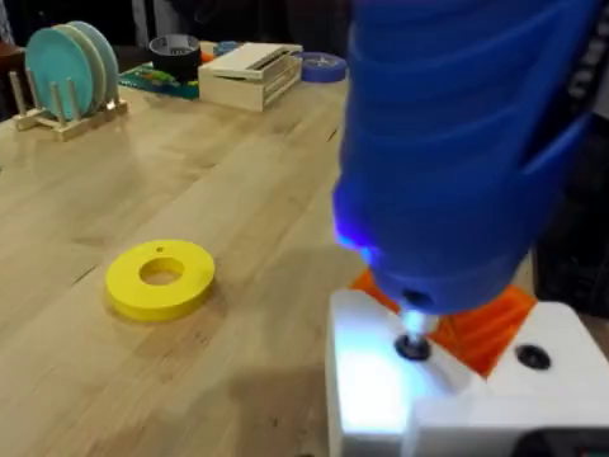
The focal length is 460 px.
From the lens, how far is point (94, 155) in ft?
1.93

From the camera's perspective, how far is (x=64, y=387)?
317 millimetres

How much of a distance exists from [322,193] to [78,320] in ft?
0.97

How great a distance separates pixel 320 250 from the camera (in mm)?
459

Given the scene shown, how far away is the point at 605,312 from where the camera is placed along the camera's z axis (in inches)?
15.61

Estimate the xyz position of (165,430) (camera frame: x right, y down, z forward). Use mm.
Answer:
(-89, 130, 296)

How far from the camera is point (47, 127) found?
64.3 centimetres

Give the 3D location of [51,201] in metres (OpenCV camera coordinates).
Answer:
(-0.270, -0.029, 0.498)

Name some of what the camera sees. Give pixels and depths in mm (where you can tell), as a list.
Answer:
- flat yellow ring (160, 276)
- screw (412, 348)
- plate rack (64, 128): 615 mm

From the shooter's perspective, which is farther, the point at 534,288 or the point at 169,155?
the point at 169,155

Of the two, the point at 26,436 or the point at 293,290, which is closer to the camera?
the point at 26,436

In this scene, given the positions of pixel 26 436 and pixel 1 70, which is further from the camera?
pixel 1 70

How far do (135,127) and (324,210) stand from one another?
1.065ft

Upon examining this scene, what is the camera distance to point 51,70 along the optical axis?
62.5 centimetres

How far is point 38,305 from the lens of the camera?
0.38 meters

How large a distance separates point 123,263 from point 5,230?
14.5 cm

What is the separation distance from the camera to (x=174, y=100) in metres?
0.76

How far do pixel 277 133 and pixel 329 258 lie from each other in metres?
0.29
